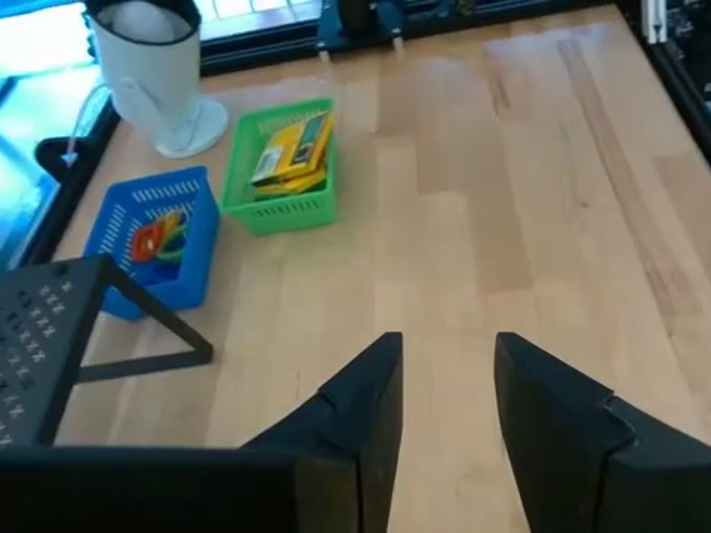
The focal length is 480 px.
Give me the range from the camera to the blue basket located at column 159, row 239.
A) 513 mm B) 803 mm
A
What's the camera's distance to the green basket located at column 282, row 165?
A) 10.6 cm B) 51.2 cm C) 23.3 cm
B
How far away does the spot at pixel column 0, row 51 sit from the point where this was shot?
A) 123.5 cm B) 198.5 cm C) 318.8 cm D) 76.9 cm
C
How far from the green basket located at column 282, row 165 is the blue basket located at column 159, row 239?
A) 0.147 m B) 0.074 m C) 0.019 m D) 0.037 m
A
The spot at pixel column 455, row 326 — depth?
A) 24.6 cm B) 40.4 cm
B
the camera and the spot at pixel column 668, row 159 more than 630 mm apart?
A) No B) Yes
A
